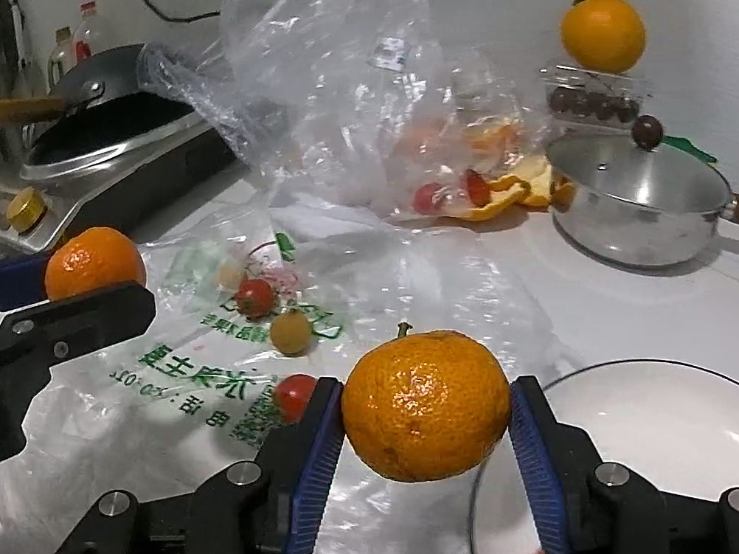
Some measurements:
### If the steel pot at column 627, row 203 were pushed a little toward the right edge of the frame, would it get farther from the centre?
yes

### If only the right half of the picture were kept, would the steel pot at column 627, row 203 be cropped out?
no

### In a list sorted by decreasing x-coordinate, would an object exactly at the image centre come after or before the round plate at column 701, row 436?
after

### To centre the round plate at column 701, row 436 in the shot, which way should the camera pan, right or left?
right

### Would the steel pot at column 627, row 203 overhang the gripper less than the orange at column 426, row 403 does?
no

